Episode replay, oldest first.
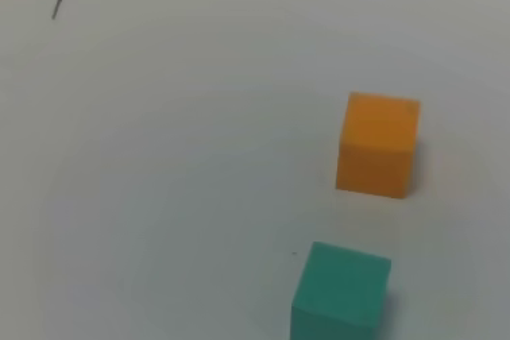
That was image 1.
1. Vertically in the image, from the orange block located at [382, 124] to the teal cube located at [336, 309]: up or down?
Down.
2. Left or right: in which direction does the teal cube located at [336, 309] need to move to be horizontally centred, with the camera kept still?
Left.
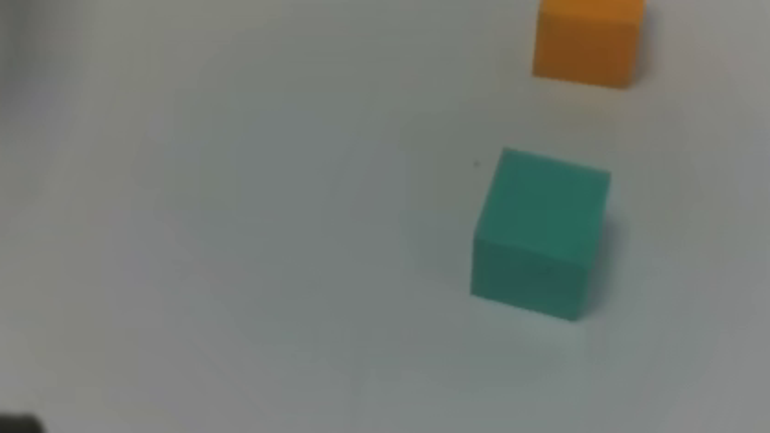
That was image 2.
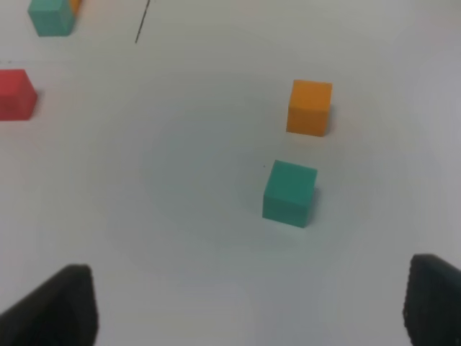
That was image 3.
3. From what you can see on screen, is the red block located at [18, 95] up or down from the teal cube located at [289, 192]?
Up.
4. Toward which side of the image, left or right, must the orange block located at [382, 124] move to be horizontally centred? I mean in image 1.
Left.
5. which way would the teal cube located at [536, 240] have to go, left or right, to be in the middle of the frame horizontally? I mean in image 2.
Left.
